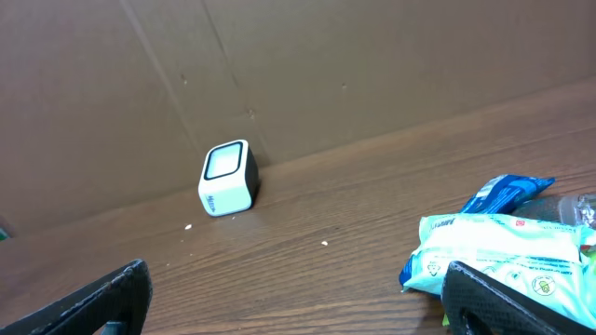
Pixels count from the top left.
Q1. From fingertips to the blue packet at [509, 189], what's the distance?
A) 3.3 centimeters
B) 6.9 centimeters
C) 30.0 centimeters
D) 14.3 centimeters
A1. C

